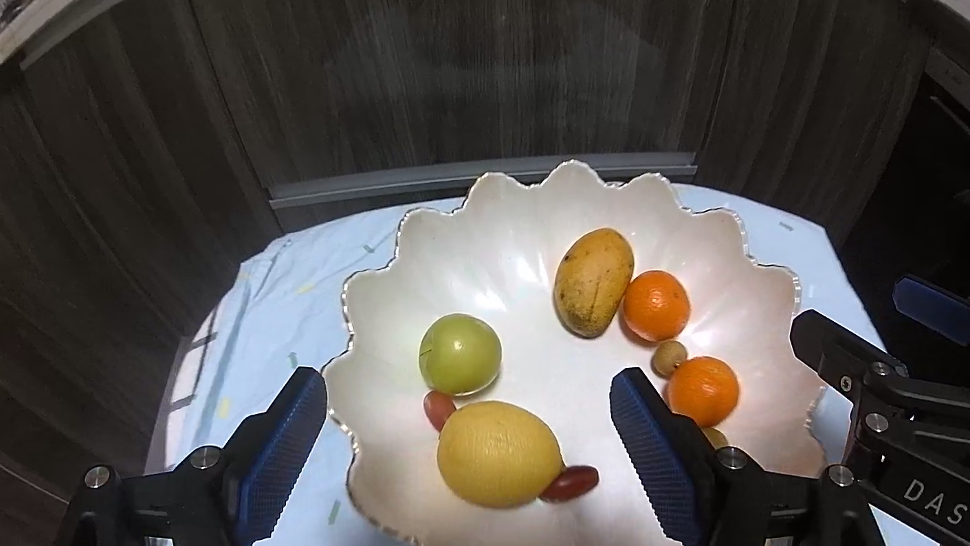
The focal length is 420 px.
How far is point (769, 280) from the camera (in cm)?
22.4
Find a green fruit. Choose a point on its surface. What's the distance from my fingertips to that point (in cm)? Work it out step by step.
Where the fingertips would meet: at (466, 369), depth ≈ 13.1 cm
Green fruit: at (459, 349), depth ≈ 22.5 cm
Ahead = object depth - fingertip depth = 22.5 - 13.1 = 9.4 cm
Right of the fingertips ≈ -0.4 cm
Down from the fingertips ≈ 1.4 cm
Straight-line distance = √(ahead² + right² + down²) = √(9.4² + (-0.4)² + 1.4²) = 9.5 cm
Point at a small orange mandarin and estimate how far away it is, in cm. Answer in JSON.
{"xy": [654, 306], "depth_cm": 24.5}
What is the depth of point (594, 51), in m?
0.40
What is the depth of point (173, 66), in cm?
36.4
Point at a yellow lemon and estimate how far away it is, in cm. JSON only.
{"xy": [498, 458], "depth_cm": 17.9}
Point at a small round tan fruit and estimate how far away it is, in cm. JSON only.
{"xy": [669, 352], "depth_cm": 23.7}
